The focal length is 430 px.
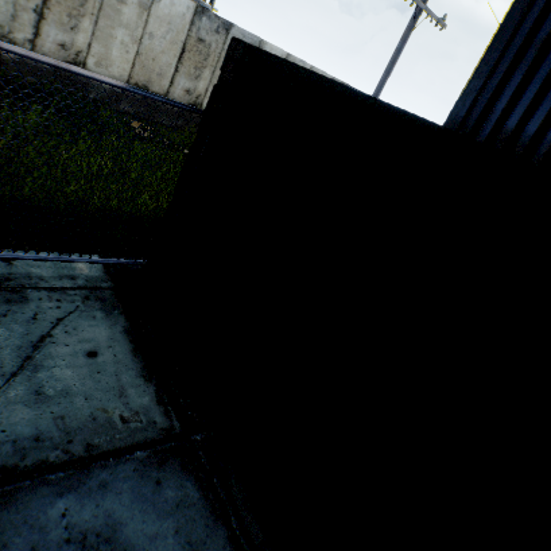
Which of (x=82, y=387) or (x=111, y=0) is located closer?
(x=82, y=387)

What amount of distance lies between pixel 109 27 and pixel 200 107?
3.54m

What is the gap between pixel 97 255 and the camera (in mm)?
5388

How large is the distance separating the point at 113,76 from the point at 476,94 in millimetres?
9677

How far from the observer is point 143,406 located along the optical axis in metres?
3.81

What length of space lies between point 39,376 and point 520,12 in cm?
763

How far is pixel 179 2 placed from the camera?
11.2 m

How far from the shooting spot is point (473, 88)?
21.2 feet

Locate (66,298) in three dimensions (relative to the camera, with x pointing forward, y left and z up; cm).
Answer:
(450, 214, -20)

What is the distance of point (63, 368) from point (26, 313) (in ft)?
2.48

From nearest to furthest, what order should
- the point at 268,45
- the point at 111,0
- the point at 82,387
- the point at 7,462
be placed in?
the point at 7,462 < the point at 82,387 < the point at 111,0 < the point at 268,45

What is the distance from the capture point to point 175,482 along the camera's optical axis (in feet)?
11.1

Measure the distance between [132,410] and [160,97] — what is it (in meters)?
2.93

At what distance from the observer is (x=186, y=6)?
11.4 metres

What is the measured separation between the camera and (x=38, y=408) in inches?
133

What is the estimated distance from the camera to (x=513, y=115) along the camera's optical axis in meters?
6.08

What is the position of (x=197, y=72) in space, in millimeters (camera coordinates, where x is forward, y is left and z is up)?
(12724, 2453, 6398)

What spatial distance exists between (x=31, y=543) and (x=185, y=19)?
12.7m

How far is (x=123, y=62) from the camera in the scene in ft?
37.6

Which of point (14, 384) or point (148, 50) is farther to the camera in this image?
point (148, 50)

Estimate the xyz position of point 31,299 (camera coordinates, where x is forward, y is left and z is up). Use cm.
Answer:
(427, 236, -20)

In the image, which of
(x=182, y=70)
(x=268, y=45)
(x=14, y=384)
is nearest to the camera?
(x=14, y=384)

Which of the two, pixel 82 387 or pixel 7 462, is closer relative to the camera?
pixel 7 462
